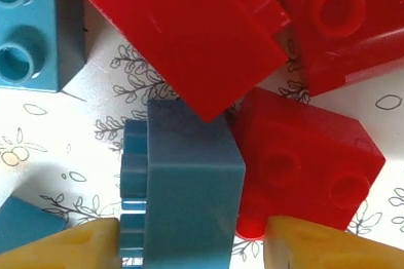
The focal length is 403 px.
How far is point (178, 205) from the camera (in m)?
0.079
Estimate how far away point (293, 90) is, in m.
0.104
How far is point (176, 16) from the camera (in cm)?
6.8
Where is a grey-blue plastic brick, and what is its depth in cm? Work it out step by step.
Location: (186, 214)
Edges: (121, 213), (236, 215)
Apparent size = √((236 − 121)² + (215 − 213)²) = 115 px
Actual size ≈ 2.4 cm
Distance = focal length × actual size ÷ apparent size = 403 × 2.4 ÷ 115 = 8.4 cm
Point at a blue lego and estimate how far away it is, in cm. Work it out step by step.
Location: (184, 163)
Edges: (122, 213), (237, 215)
Apparent size = √((237 − 122)² + (215 − 213)²) = 115 px
Actual size ≈ 2.4 cm
Distance = focal length × actual size ÷ apparent size = 403 × 2.4 ÷ 115 = 8.4 cm
